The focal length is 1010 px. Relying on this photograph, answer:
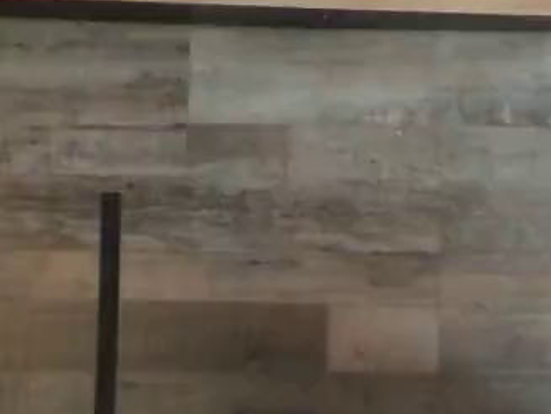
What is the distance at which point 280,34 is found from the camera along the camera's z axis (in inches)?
39.54

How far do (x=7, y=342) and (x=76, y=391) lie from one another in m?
0.081

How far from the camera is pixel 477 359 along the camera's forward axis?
0.944 meters

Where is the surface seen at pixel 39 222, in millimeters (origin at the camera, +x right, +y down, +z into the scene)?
(-225, 15, 1007)

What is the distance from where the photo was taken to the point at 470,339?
3.107ft

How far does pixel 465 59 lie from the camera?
980mm

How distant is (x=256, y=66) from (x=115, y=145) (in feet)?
0.516

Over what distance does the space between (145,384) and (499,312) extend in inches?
13.39

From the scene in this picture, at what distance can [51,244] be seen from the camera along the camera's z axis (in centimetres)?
100.3

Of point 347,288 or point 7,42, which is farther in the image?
point 7,42

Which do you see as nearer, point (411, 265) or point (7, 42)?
point (411, 265)

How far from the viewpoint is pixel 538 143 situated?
96.2 centimetres

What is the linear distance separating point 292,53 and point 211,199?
0.164 m

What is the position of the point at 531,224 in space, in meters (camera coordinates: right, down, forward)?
(0.245, 0.017, 0.953)

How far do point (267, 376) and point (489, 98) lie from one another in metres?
0.342

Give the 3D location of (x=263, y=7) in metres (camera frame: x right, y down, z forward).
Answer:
(-0.011, -0.186, 0.947)

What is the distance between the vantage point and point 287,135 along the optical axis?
0.990 m

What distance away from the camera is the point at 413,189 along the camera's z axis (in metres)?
0.970

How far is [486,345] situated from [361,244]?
15.2 cm

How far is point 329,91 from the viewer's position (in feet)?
3.252
